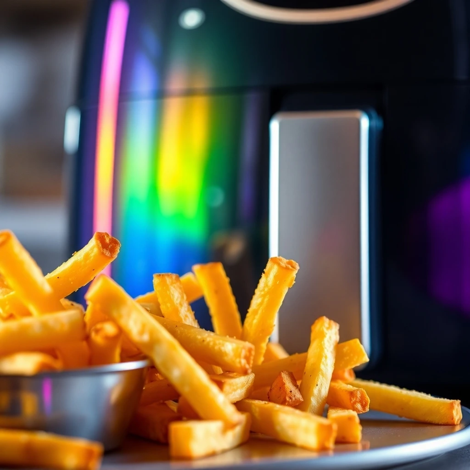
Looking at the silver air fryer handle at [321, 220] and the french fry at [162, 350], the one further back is the silver air fryer handle.
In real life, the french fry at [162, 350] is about 0.08 m long.
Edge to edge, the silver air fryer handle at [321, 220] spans 0.05 m.
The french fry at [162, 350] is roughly 0.01 m across.
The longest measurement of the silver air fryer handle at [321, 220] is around 0.13 m.
